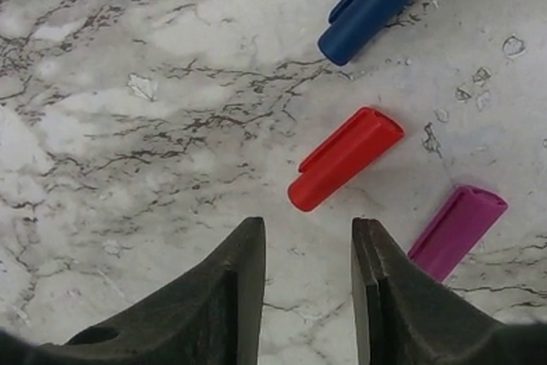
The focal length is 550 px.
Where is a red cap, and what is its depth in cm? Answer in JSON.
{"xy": [369, 131], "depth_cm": 16.1}
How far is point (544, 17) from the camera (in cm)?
14.7
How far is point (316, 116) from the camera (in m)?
0.174
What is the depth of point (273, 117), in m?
0.178
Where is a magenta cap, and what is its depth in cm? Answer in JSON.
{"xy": [472, 208], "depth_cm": 16.0}
